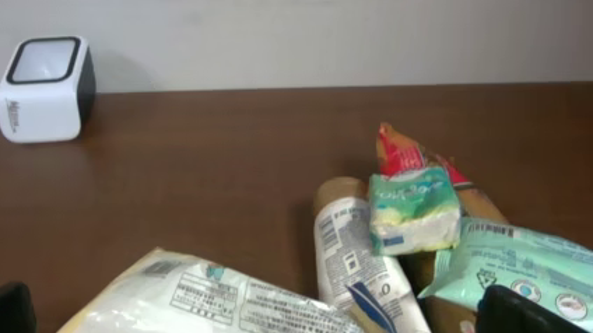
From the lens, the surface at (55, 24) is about 22 in away.
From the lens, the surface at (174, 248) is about 14 in away.
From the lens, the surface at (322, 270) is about 12 in away.
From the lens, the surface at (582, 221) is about 16 in away.
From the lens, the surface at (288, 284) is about 13 in away.
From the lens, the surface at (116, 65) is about 23 in away.
